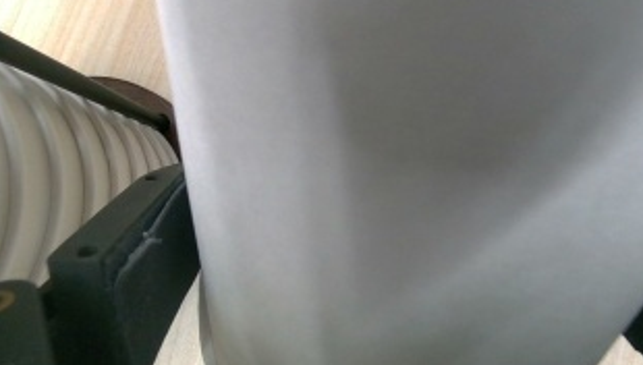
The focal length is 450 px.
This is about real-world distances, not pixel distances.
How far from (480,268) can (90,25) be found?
0.232 metres

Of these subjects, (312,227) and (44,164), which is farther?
(44,164)

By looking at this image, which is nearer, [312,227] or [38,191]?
[312,227]

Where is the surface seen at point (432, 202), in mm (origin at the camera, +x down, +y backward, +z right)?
(2, -53, 13)

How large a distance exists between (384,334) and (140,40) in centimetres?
20.8

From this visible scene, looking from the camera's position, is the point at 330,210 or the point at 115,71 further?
the point at 115,71

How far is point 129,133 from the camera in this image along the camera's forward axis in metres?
0.169

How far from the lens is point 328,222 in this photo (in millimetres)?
55

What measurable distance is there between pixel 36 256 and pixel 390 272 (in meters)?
0.100

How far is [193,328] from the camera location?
0.213 metres

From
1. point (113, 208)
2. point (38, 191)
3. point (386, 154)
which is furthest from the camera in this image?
point (38, 191)

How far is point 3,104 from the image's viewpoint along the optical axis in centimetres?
10.9

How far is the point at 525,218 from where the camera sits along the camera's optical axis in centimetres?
5.4

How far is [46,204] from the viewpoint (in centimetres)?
11.7

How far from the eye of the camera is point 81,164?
134 mm

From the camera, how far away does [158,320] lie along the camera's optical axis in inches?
2.90

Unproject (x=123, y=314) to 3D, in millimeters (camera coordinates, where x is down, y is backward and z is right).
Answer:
(17, -62, -26)

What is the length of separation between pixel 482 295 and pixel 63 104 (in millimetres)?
130

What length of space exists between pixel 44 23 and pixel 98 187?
137mm

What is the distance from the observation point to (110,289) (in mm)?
60

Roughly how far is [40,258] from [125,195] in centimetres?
5.7

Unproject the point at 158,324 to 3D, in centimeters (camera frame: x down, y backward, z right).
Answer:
(2.2, -7.4, -2.6)

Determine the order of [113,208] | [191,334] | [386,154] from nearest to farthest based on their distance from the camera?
1. [386,154]
2. [113,208]
3. [191,334]
